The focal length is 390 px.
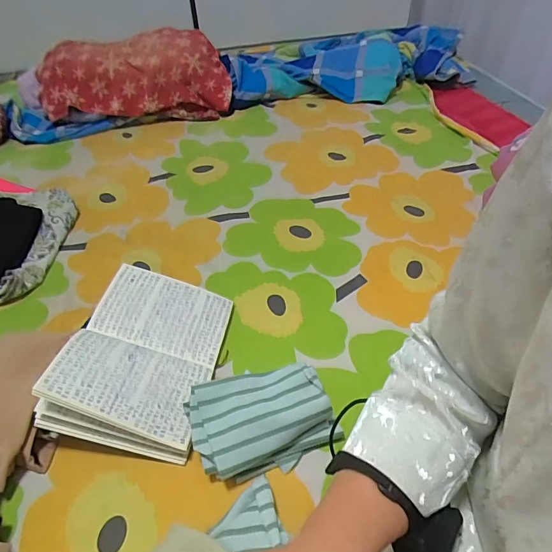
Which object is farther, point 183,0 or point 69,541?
point 183,0

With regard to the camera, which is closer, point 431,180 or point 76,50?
point 431,180

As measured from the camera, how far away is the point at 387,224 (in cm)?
87.6

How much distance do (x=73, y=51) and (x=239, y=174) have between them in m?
0.748

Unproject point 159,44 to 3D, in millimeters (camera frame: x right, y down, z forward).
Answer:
(-391, -774, 1307)

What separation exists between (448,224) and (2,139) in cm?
131.4

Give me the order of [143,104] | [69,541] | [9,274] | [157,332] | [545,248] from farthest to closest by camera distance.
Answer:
[143,104] > [9,274] > [157,332] > [69,541] > [545,248]

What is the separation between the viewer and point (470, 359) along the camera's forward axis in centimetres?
28.1

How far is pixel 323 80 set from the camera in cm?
133.6

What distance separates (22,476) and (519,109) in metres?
1.549

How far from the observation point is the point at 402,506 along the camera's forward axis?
25.7cm

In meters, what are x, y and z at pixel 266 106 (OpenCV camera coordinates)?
(-0.032, -0.581, 1.344)

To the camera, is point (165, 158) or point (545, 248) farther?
point (165, 158)

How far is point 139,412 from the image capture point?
52.0cm

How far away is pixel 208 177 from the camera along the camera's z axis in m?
1.061

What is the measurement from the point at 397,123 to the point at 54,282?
40.95 inches

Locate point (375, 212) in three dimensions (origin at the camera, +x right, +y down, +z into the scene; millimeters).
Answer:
(229, -146, 903)

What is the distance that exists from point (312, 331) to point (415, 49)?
126.5cm

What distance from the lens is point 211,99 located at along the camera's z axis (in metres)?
1.284

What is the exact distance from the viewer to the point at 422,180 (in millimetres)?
998

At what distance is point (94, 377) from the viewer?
20.55 inches

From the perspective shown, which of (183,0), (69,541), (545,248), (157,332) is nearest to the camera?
(545,248)

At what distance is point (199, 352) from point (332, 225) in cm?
42.6
